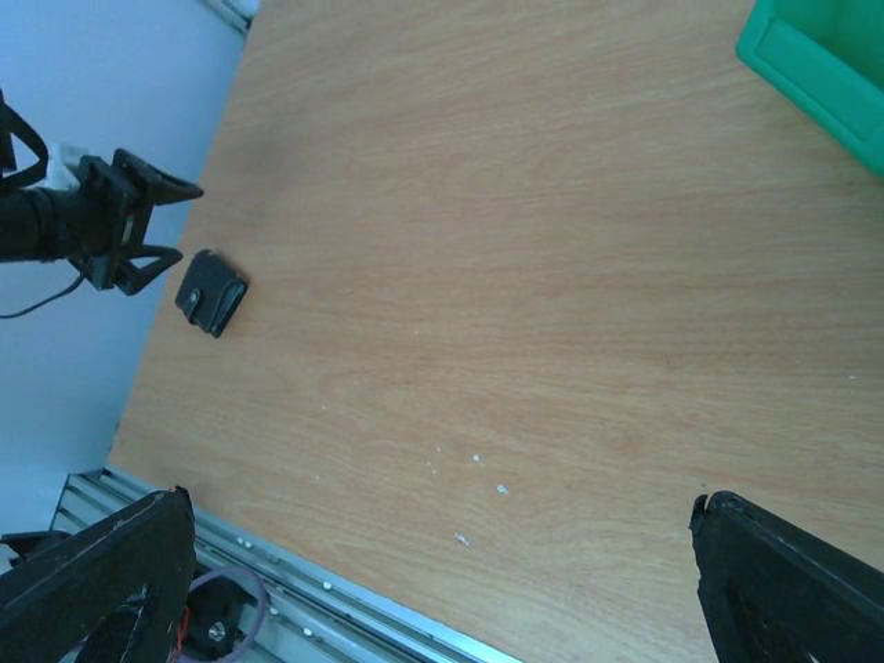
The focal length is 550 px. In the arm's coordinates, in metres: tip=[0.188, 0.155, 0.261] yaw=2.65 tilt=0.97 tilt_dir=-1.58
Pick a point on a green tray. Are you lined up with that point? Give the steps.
Green tray: at (818, 49)
Going straight down, the gripper lands at: (707, 532)
Offset right in the picture ~ 0.102 m
Offset up in the picture ~ 0.234 m
Picture right, in the arm's axes = (cos(yaw), sin(yaw)) = (cos(2.65), sin(2.65)) = (-0.882, 0.472)
Picture up, in the arm's axes = (-sin(yaw), cos(yaw)) = (-0.472, -0.882)
Move = offset right * picture right + offset up * picture up = 0.102 * (-0.882, 0.472) + 0.234 * (-0.472, -0.882) = (-0.200, -0.158) m
New position = tip + move = (0.188, 0.155) + (-0.200, -0.158) = (-0.012, -0.003) m
Distance to move = sqrt((-0.200)**2 + (-0.158)**2) = 0.255 m
Lined up (within 0.02 m)? 0.255 >= 0.02, so no
